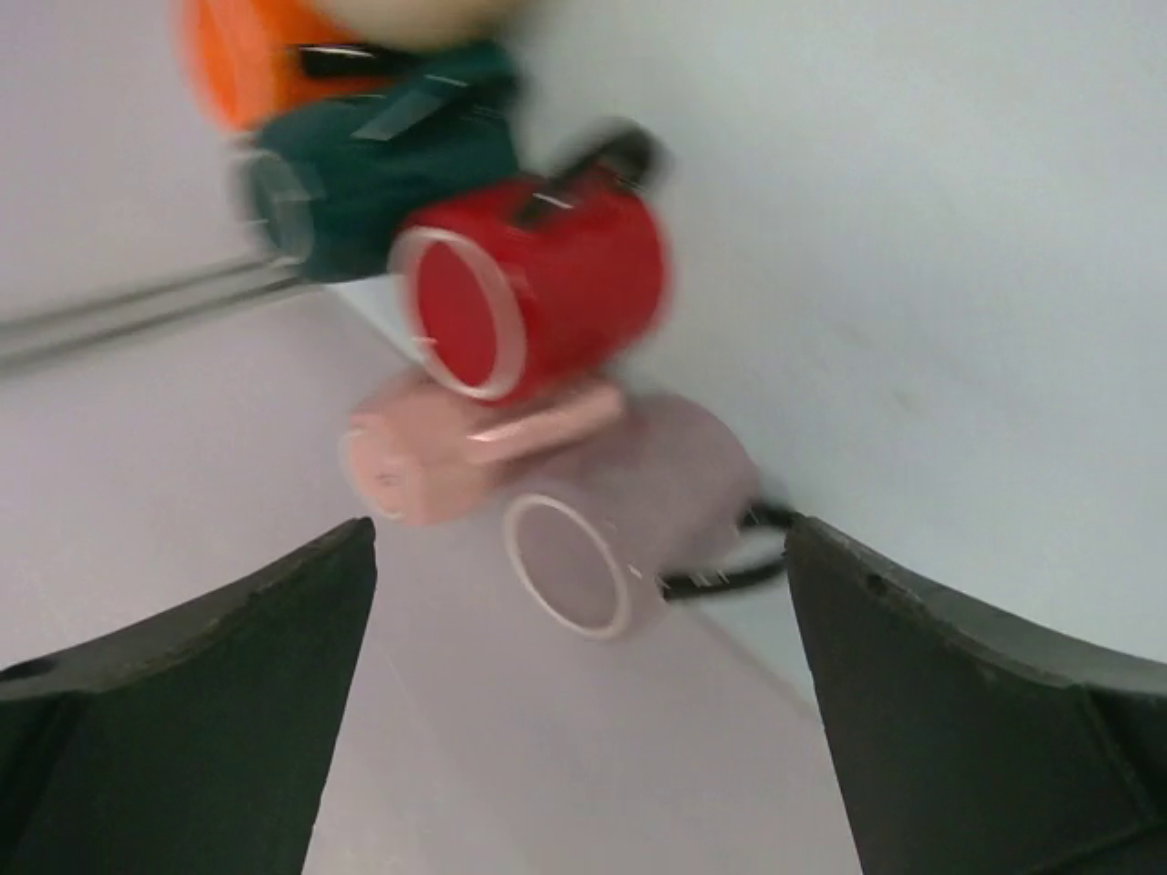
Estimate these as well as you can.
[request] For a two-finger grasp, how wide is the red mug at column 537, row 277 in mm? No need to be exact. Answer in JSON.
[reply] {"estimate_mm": 112}
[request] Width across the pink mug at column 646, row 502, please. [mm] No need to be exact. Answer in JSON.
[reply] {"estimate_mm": 115}
